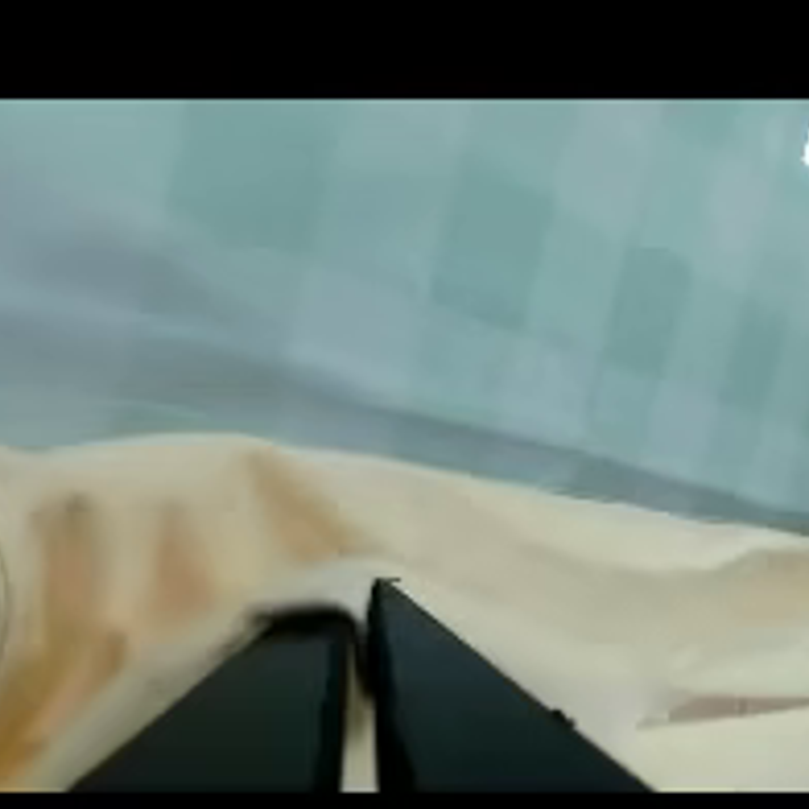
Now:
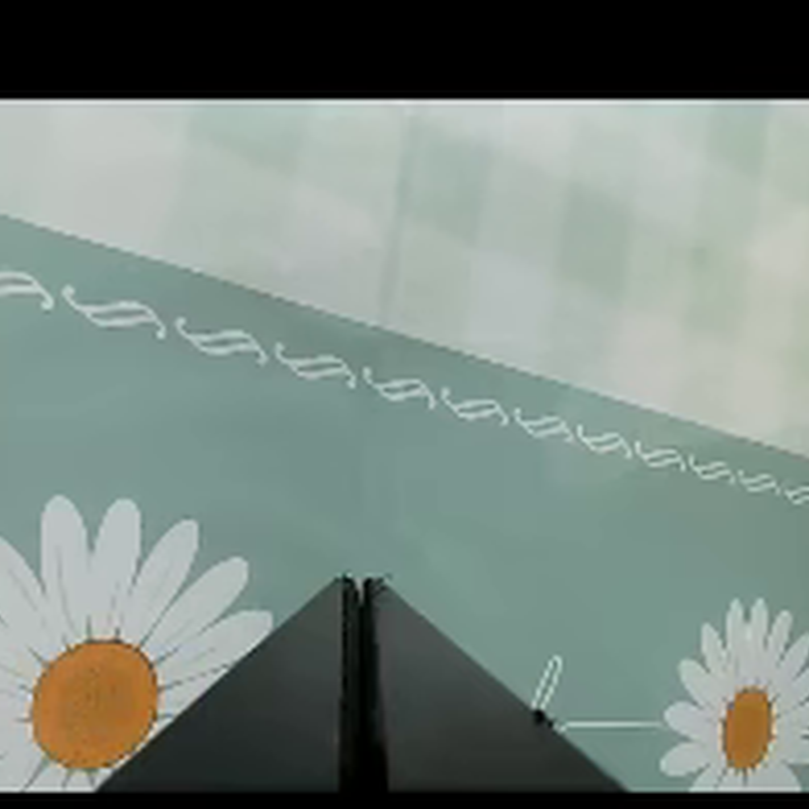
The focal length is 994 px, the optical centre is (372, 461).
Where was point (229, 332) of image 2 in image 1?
out of view
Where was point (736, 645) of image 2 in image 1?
out of view
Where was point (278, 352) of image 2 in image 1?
out of view
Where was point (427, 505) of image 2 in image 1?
out of view
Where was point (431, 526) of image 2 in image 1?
out of view
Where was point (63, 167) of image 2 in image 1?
out of view
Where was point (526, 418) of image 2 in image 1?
out of view
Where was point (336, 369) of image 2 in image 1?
out of view
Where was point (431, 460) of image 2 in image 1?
out of view
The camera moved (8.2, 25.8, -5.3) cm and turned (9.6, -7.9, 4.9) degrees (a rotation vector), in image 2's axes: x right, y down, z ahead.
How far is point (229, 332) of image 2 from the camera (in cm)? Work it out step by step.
Match in image 1: out of view, so can't triangulate
Depth by eye ≈ 30.5 cm
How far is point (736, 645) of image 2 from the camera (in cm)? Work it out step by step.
Match in image 1: out of view, so can't triangulate
Depth by eye ≈ 45.3 cm
